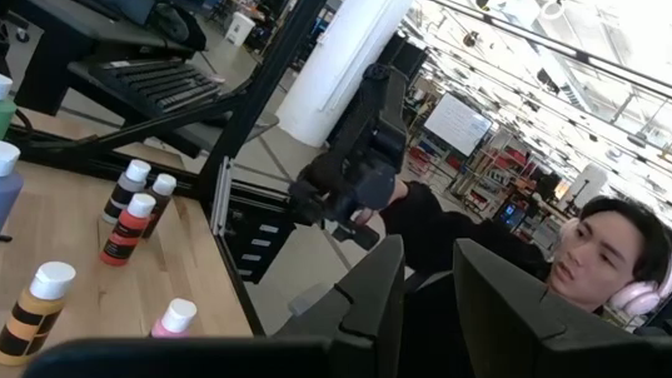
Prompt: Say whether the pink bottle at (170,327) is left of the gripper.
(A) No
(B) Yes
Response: (B)

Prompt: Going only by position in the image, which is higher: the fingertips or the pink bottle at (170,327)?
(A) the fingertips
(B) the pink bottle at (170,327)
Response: (A)

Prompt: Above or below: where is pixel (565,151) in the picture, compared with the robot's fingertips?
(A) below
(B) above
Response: (B)

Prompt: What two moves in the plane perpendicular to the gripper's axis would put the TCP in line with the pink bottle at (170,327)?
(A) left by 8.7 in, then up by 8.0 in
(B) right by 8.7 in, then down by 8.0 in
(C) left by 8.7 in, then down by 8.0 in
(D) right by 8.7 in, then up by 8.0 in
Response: (C)

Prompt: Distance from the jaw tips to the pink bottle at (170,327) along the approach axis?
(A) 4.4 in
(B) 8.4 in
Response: (B)

